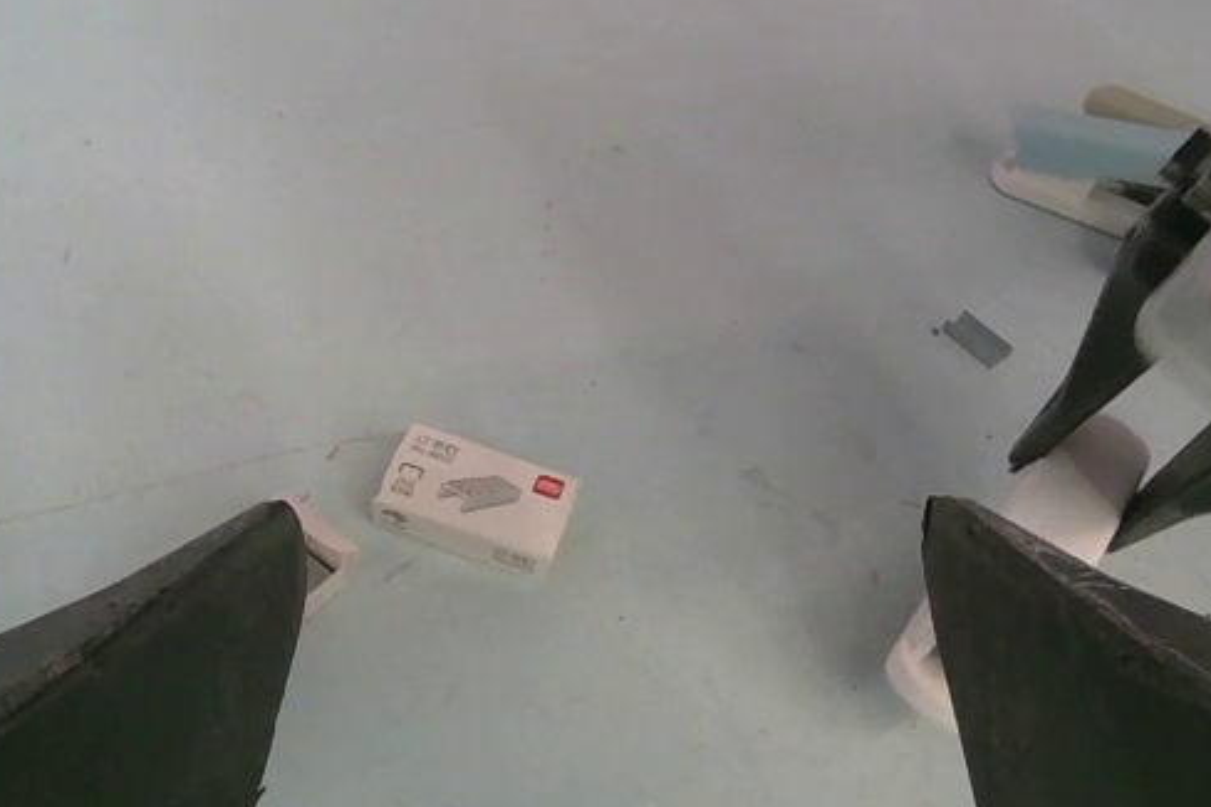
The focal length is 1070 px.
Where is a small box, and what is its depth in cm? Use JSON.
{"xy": [484, 506], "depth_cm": 30.7}
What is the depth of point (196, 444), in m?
0.324
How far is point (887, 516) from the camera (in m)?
0.361
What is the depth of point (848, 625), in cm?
32.7
